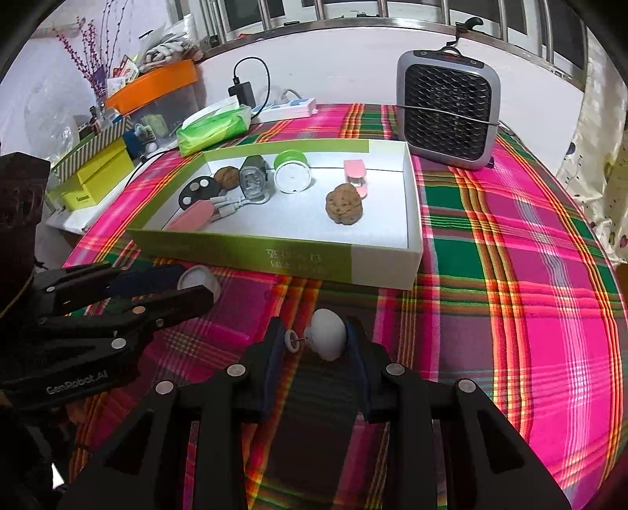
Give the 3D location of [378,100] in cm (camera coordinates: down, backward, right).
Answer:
(-37.2, -44.6, 15.0)

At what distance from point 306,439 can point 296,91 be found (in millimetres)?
639

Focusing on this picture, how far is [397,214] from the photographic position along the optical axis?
181 mm

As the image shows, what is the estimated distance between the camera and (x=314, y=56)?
401mm

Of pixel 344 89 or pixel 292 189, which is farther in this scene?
pixel 344 89

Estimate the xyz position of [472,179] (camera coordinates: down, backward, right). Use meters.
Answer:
(-0.092, -0.210, 0.175)

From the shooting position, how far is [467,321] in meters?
0.120

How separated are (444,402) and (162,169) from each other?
0.480 m

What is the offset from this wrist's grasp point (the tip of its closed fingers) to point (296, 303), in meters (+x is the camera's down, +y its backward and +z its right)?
(-0.012, -0.017, -0.010)

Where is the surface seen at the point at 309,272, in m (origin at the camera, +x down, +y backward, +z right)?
(0.005, -0.149, -0.002)

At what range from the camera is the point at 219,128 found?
0.352 metres

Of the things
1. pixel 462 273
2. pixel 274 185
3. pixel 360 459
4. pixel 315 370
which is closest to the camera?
pixel 360 459

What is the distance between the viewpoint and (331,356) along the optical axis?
4.17 inches

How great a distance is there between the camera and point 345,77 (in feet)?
1.401

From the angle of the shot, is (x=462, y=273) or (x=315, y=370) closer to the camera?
(x=315, y=370)

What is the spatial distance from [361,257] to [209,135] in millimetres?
376

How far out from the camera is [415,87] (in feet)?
0.597

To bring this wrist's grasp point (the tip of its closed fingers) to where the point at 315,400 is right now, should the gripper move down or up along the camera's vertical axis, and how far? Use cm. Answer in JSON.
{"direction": "down", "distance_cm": 3.2}

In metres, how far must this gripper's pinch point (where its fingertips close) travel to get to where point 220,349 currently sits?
0.058

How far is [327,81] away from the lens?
1.458 feet

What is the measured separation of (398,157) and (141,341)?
24.8 centimetres

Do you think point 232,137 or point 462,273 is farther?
point 232,137

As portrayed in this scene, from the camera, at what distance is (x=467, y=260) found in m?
0.147

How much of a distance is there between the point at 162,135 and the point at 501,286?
2.339 feet

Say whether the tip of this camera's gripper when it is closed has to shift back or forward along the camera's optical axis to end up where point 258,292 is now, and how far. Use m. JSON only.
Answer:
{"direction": "forward", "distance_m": 0.026}

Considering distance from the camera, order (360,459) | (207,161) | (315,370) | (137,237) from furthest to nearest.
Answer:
(207,161), (137,237), (315,370), (360,459)
